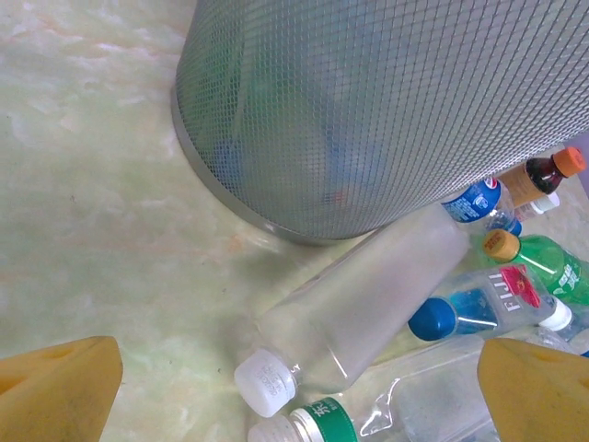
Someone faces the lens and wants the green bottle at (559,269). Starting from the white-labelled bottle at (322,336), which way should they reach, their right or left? left
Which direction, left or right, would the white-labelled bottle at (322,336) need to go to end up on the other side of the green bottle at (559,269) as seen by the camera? right
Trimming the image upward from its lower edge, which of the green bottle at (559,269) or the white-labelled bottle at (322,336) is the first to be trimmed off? the white-labelled bottle
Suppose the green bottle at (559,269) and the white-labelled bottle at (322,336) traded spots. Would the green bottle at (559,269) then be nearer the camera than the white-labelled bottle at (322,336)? yes
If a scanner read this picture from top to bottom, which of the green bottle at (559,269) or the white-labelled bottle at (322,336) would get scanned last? the white-labelled bottle
